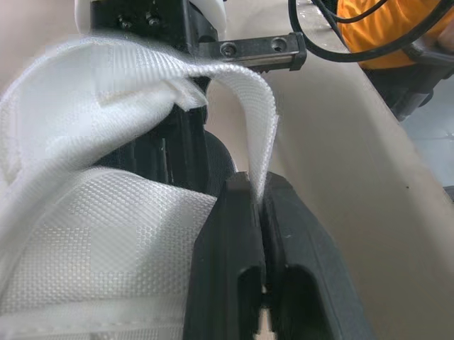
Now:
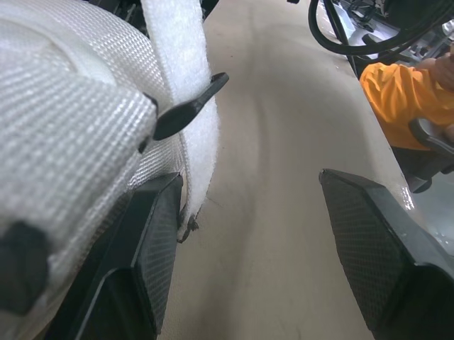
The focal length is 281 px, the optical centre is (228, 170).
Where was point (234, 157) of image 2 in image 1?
hidden
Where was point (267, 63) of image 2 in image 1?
hidden
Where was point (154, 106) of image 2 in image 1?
moved
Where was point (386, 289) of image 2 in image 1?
on the gripper
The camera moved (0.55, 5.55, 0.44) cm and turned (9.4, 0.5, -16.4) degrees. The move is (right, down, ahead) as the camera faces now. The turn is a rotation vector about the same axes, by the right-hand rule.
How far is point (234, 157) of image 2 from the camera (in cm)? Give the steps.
Match in image 1: hidden, so can't triangulate
Depth by eye ≈ 16.0 cm
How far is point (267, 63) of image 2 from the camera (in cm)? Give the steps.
Match in image 1: hidden, so can't triangulate
Depth by eye ≈ 26.1 cm
